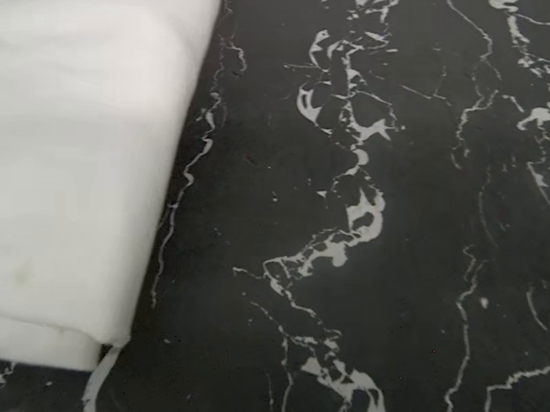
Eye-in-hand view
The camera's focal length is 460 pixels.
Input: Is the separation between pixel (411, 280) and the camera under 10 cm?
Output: no
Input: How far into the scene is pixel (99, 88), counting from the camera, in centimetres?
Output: 18.2 cm
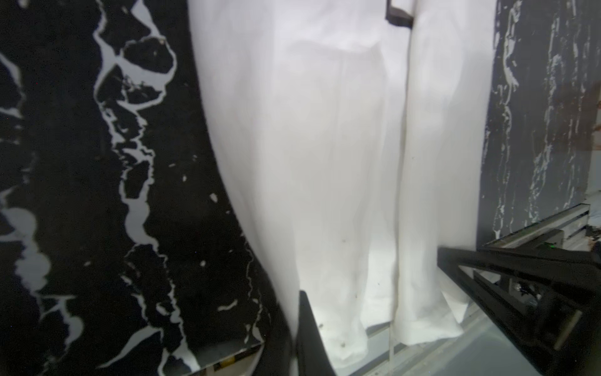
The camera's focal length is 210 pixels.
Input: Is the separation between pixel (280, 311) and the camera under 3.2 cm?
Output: no
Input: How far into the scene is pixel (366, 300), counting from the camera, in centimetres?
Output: 15.0 cm
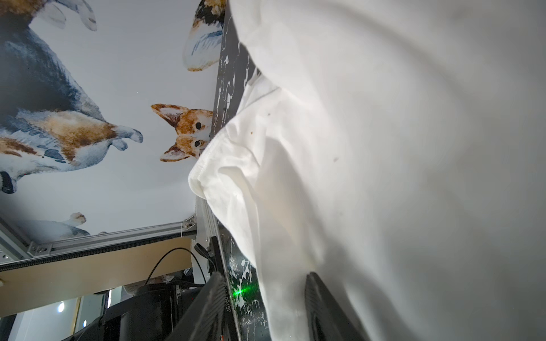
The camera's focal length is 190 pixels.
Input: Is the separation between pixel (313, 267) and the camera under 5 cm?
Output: no
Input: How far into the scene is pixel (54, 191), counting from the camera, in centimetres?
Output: 41.8 cm
